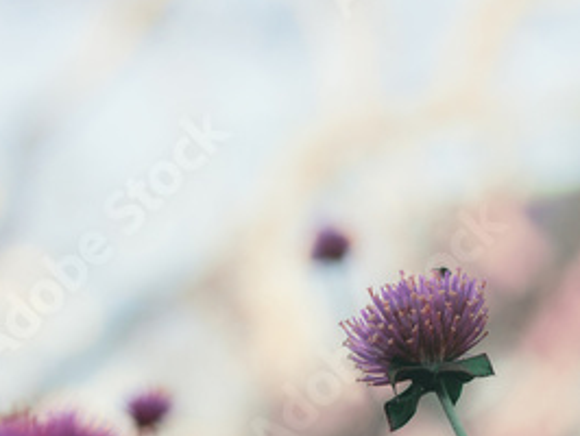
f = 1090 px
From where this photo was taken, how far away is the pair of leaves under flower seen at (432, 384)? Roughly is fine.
159 millimeters
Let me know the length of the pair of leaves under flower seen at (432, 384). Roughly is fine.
16 millimeters
